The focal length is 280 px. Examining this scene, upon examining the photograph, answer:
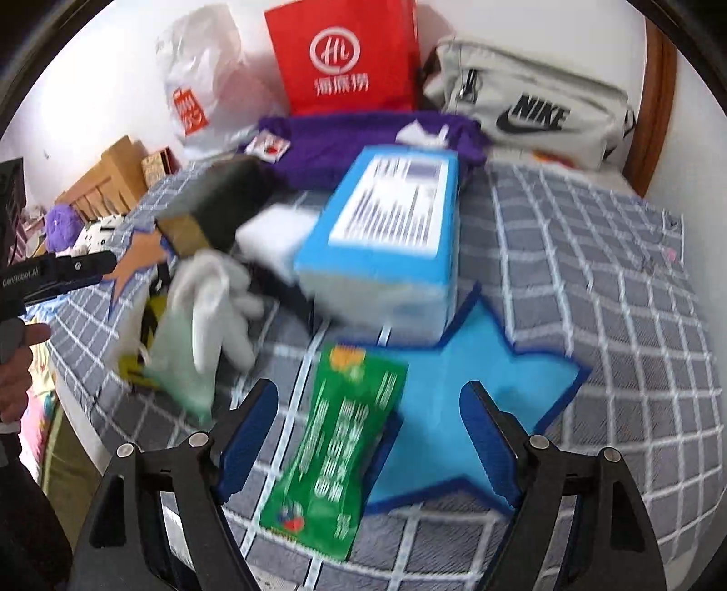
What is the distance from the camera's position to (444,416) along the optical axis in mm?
148

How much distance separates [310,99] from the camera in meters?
0.387

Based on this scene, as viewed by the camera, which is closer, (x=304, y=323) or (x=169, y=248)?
(x=304, y=323)

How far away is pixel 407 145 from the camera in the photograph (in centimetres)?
34.6

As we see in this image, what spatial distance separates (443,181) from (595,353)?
168 millimetres

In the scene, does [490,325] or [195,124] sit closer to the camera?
[490,325]

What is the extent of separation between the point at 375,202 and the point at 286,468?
0.176 m

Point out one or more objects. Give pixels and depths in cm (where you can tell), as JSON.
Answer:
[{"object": "grey Nike bag", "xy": [531, 108], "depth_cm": 27.8}, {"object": "green sachet", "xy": [336, 449], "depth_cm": 14.0}, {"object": "checked bedcover", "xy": [613, 282]}]

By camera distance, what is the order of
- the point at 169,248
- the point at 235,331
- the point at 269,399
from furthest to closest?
the point at 169,248, the point at 235,331, the point at 269,399

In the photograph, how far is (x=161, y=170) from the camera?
0.650 metres

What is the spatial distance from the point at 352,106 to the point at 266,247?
0.355 meters

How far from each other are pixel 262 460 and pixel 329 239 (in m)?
0.142

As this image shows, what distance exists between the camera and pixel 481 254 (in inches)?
8.59

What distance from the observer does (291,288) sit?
19.8 centimetres

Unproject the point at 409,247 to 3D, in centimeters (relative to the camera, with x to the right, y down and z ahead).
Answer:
(2.2, -3.4, 15.2)

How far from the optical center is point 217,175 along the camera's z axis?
0.245 m

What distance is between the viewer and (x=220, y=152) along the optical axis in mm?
438

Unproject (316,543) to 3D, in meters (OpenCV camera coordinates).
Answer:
(-0.028, 0.125, 0.110)
